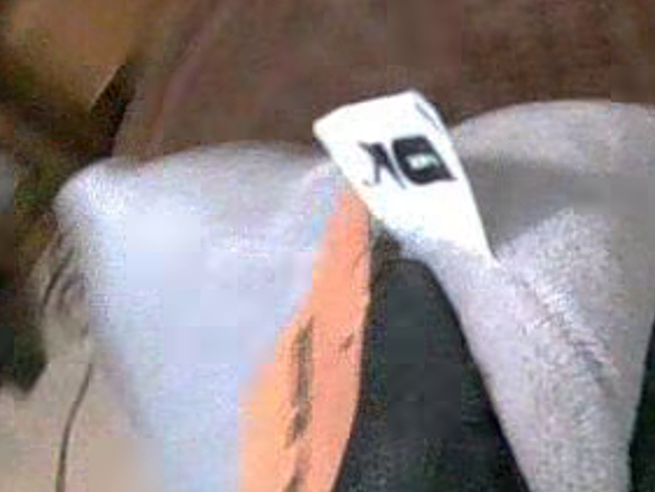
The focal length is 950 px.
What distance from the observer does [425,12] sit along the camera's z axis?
0.529 m

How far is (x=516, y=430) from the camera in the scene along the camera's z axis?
6.1cm

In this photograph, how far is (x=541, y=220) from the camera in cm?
7.2

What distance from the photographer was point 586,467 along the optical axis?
0.194 feet

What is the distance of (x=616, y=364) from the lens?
0.206 ft

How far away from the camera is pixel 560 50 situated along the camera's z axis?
486mm

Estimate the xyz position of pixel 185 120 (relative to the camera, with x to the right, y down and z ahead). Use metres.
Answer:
(-0.087, -0.079, 0.612)

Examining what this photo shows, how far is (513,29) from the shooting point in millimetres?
499

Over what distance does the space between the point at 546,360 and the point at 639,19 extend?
42.5cm

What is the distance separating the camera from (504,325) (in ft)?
0.214

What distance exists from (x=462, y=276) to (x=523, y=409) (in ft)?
0.040

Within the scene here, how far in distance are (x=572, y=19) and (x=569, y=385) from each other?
444 millimetres

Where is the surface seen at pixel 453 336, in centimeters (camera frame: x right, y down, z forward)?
(0.9, 0.7, 6.8)

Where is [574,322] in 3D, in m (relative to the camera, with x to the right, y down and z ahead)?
(0.017, 0.005, 0.064)

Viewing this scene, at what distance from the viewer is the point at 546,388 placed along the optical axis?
62 mm
